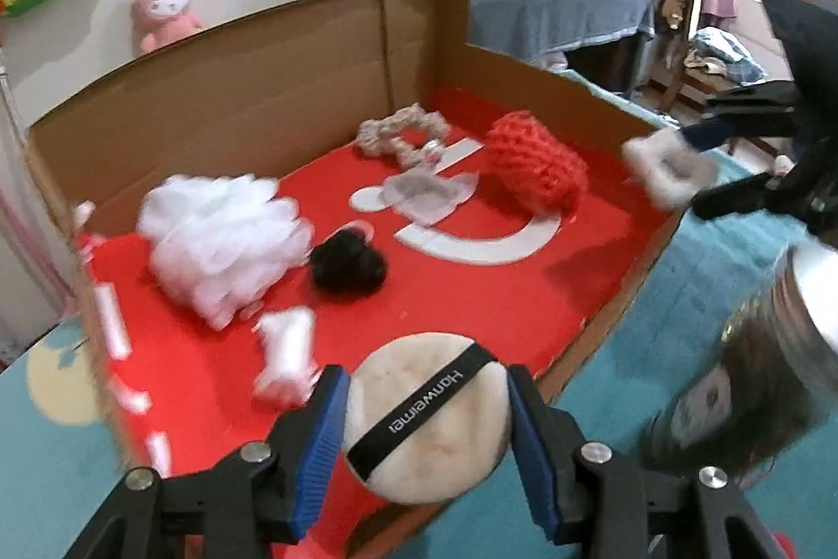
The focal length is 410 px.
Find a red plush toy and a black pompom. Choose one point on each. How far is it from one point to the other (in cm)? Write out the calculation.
Red plush toy: pixel (544, 173), depth ≈ 26.4 cm
Black pompom: pixel (343, 264), depth ≈ 22.1 cm
Offset across the image ≈ 14.0 cm
Depth offset = 26.4 − 22.1 = 4.3 cm
Distance = √(offset across the image² + depth offset²) = √(14.0² + 4.3²) = 14.6 cm
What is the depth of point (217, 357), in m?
0.200
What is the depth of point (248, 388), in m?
0.192
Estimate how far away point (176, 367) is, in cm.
17.8
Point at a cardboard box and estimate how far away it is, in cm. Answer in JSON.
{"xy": [265, 92], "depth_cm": 26.4}
